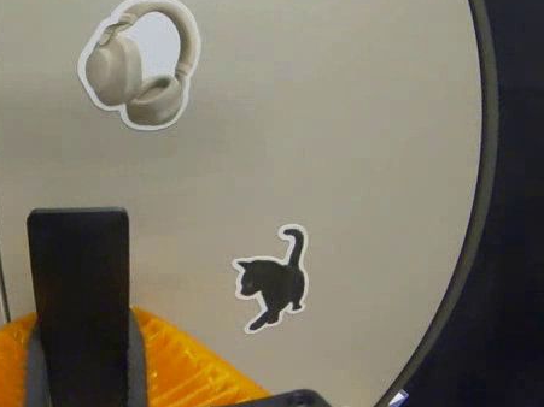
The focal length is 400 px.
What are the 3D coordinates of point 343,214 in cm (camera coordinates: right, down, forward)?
(3.4, 0.7, 18.1)

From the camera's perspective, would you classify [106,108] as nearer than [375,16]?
Yes

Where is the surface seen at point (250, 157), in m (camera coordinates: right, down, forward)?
(-0.008, -0.020, 0.151)

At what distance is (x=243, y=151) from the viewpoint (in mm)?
149

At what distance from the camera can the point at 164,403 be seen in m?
0.08

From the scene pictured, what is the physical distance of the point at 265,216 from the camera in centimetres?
16.2

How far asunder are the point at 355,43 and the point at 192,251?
12.3 cm

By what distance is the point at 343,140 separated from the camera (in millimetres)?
169

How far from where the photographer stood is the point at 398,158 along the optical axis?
0.614 ft

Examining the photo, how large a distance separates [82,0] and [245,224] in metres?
0.12

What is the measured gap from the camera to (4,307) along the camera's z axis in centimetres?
12.8

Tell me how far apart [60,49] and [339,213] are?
0.14 m

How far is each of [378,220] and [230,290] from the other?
0.266 ft

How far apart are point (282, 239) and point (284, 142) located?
4.6 centimetres

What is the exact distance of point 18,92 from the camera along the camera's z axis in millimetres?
106

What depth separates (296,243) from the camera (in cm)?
17.4

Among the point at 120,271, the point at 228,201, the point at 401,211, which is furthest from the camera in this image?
the point at 401,211

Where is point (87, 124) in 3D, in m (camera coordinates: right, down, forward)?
(-0.064, -0.031, 0.121)

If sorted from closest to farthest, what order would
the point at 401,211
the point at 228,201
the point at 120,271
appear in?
the point at 120,271 < the point at 228,201 < the point at 401,211

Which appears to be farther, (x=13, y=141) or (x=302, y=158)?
(x=302, y=158)

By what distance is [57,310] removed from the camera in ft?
0.34

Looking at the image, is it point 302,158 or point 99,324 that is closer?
point 99,324
